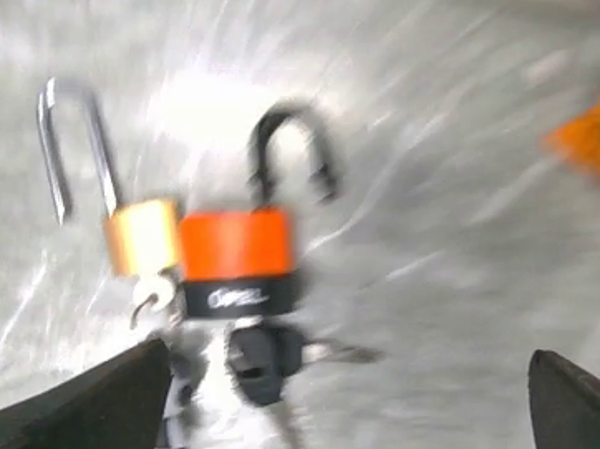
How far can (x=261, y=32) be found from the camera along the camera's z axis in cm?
27.2

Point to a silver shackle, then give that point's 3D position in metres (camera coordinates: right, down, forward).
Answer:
(101, 151), at (-0.080, -0.029, 0.280)

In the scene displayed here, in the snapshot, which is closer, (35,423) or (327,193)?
(35,423)

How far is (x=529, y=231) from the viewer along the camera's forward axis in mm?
272

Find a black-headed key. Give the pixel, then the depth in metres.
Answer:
[261,355], 0.271 metres

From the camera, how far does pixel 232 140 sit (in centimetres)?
27.7

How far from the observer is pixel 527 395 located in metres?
0.28

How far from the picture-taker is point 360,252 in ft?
0.91

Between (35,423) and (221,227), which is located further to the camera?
(221,227)

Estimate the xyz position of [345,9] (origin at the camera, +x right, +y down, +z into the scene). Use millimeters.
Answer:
(19, -86, 269)

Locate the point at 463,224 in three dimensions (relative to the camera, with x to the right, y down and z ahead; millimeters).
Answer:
(70, 0, 274)

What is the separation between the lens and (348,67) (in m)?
0.27

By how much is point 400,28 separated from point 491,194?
0.255ft

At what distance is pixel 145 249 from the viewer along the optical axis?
271mm

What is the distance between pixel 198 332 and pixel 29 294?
0.240ft

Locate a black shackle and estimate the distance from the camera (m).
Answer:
(262, 161), 0.275 m

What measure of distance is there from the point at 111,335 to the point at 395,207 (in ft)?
0.44

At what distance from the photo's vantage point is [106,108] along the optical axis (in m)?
0.28

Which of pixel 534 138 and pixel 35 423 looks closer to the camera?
pixel 35 423

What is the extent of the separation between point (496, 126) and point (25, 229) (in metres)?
0.20
